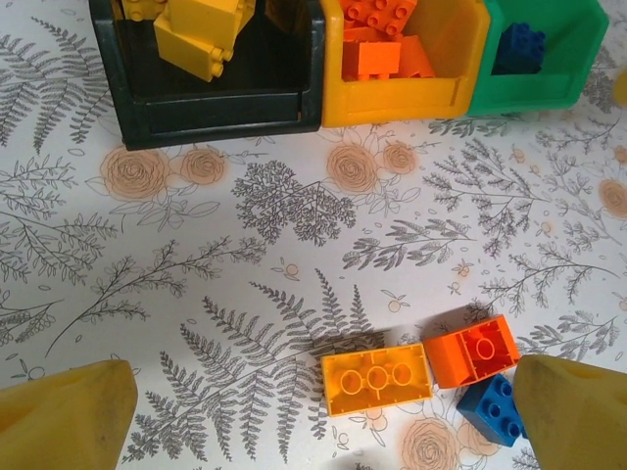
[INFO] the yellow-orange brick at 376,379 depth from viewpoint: 223 mm
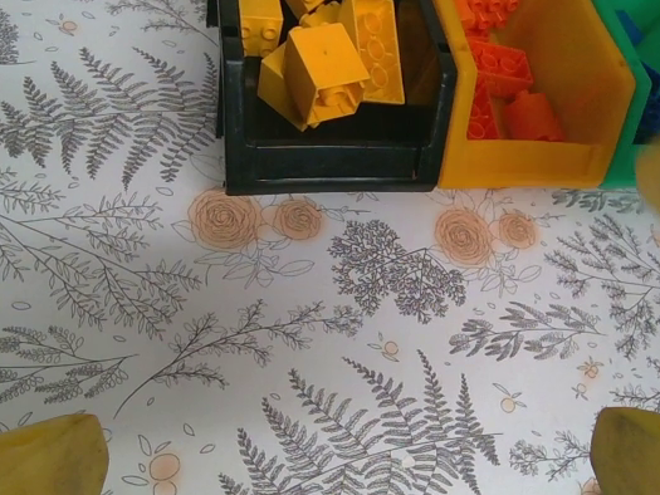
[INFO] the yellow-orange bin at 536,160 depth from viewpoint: 294 mm
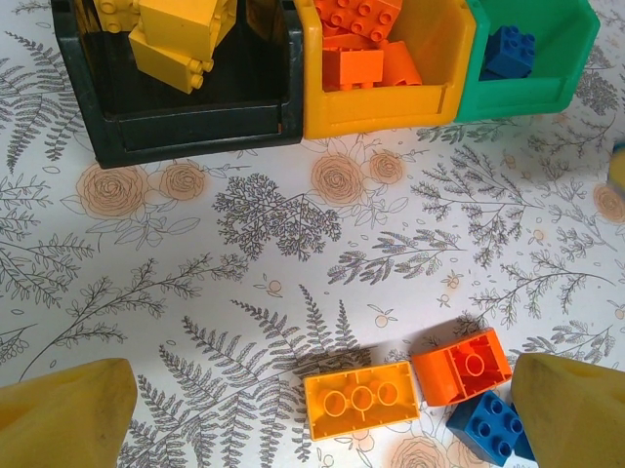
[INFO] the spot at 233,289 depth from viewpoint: 233 mm
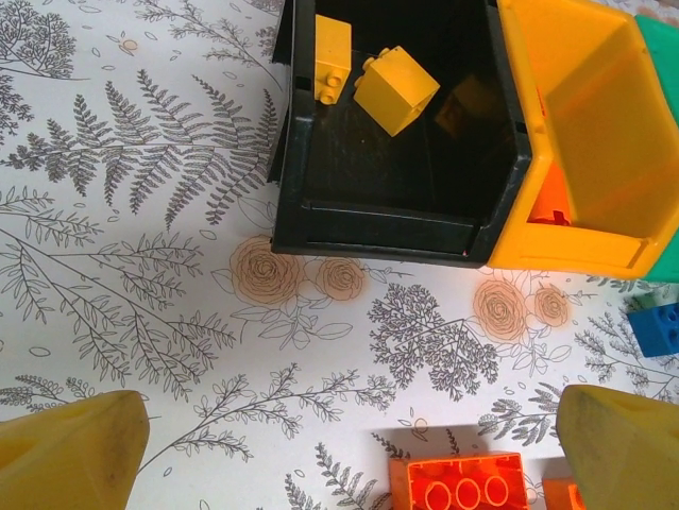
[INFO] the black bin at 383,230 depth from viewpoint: 208 mm
